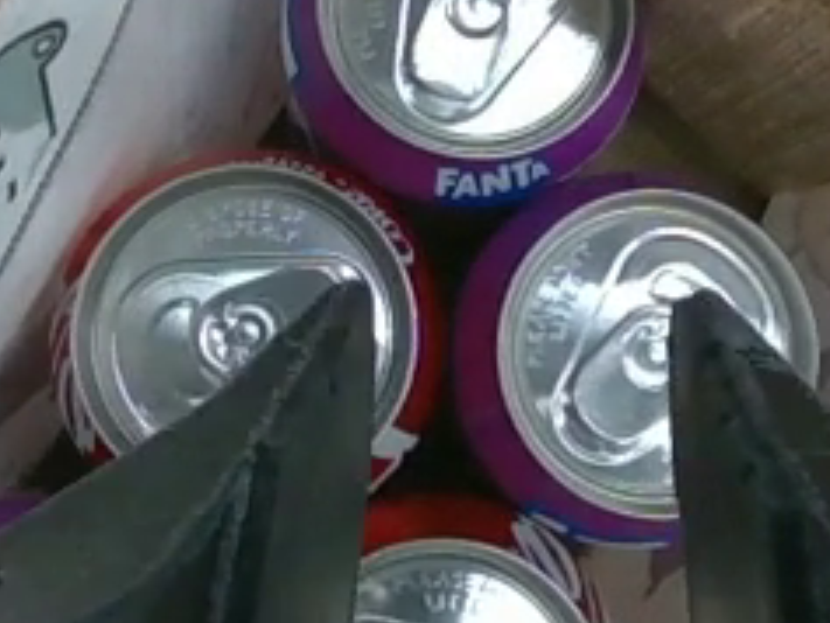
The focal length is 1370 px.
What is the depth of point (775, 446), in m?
0.099
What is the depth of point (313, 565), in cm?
10.4
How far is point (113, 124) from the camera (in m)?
0.213
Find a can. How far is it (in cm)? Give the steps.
Pixel: (464, 43)
Edges: (281, 29), (639, 29)
Apparent span = 639 - 281 = 358 px
Actual span ≈ 6.1 cm
Distance from the camera = focal length * actual span / apparent span = 1370 * 6.1 / 358 = 23.3 cm
